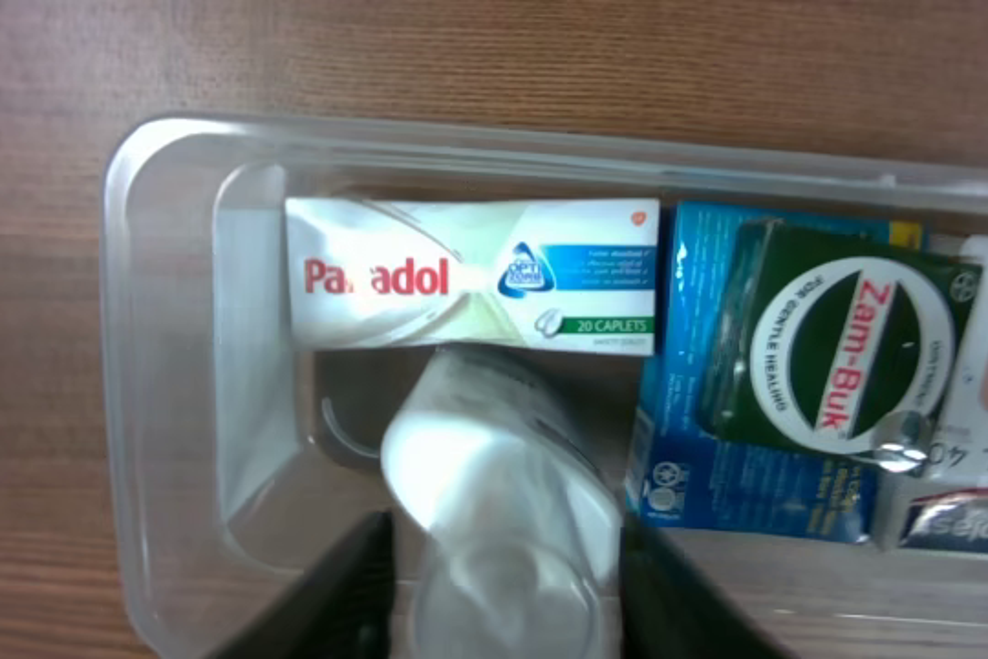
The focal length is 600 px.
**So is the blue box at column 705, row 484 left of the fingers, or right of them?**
right

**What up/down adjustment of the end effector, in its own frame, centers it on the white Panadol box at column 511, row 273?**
0.6 centimeters up

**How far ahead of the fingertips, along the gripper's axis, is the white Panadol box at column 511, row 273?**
roughly 10.5 centimeters

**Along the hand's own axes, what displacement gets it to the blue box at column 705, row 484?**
6.6 centimeters right, 6.2 centimeters down, 8.5 centimeters forward

